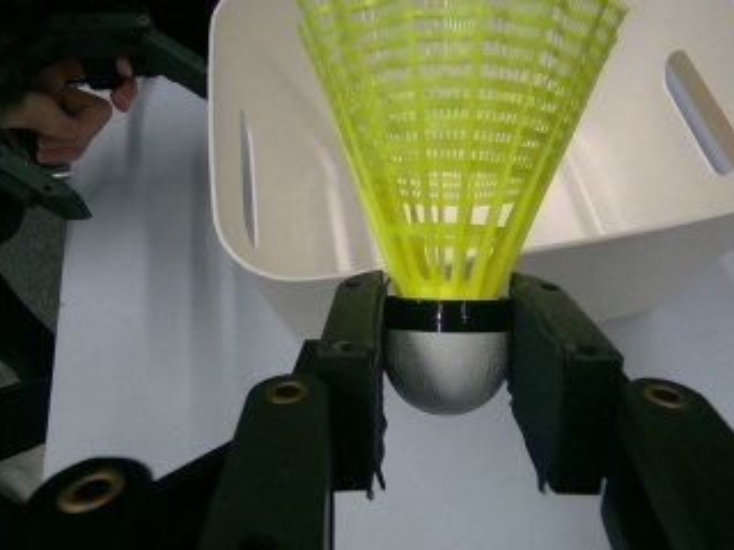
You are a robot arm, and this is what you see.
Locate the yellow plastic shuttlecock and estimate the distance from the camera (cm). (462, 150), 8 cm
